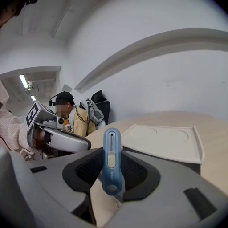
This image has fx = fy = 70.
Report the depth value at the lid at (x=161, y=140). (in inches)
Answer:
About 6.7 inches.
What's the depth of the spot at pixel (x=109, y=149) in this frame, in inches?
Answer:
About 4.1 inches.
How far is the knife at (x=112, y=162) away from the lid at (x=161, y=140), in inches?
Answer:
About 6.3 inches.
